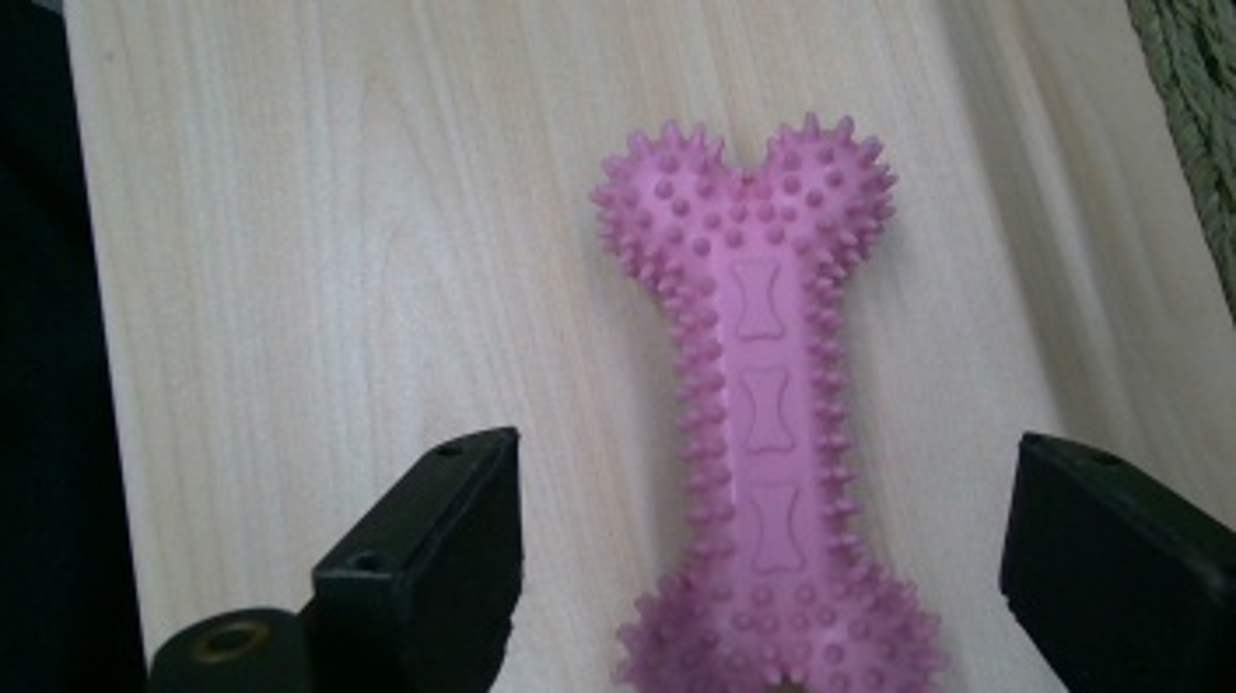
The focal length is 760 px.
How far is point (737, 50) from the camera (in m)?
0.177
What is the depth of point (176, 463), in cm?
16.4
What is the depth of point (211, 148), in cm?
17.5
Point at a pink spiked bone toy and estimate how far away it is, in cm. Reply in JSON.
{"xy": [779, 607], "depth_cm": 13.1}
